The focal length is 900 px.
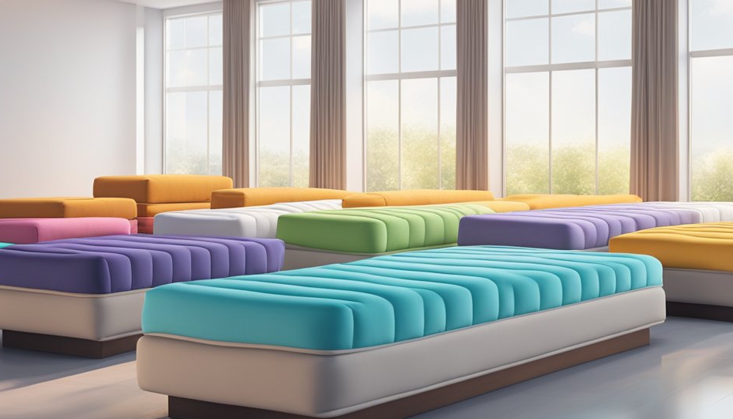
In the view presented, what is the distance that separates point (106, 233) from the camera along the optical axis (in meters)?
6.68

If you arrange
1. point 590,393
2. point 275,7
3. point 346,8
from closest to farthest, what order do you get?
point 590,393 → point 346,8 → point 275,7

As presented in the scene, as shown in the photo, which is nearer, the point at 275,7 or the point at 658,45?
the point at 658,45

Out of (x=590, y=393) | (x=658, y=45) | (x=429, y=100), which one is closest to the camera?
(x=590, y=393)

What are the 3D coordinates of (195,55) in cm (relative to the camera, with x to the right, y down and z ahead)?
(-291, -262, 1528)

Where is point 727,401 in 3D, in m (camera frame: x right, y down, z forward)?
(1.22, 0.65, 3.05)

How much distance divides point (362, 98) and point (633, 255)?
893cm

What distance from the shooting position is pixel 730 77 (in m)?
18.6

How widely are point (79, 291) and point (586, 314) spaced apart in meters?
2.07

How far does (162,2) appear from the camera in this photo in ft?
46.1

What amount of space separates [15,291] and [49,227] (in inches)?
89.7

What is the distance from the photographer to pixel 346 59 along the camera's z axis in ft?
40.4

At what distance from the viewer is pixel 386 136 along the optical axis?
2140 cm

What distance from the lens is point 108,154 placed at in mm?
13666

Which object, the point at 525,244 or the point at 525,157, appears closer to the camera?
the point at 525,244

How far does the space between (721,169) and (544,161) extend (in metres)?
5.83

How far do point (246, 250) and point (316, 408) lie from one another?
2.03m

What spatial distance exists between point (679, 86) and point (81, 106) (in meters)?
8.30

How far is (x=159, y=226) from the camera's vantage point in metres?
6.74

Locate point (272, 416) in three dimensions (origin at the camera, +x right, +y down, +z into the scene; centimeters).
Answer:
(-28, 61, 265)

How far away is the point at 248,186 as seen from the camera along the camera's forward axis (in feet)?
43.9

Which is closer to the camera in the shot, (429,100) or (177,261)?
(177,261)

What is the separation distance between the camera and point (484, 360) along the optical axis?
298cm
